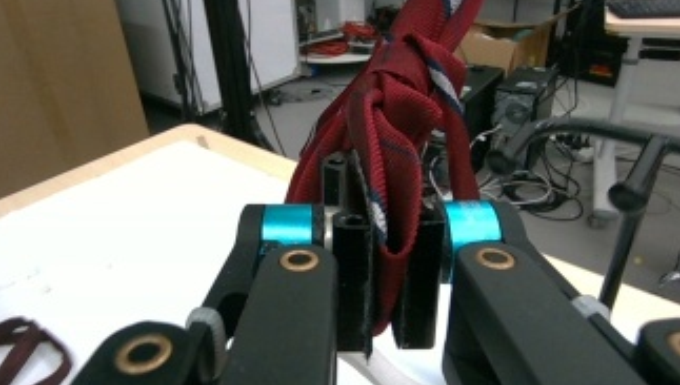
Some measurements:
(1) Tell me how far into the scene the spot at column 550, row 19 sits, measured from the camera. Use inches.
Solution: 87.8 inches.
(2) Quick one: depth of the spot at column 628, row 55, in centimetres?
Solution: 148.1 centimetres.
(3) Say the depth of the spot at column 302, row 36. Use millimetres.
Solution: 2794 millimetres.
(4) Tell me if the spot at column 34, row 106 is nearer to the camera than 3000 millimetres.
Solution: Yep.
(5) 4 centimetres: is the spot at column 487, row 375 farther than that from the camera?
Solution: Yep.
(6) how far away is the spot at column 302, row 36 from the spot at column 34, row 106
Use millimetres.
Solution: 1611 millimetres.
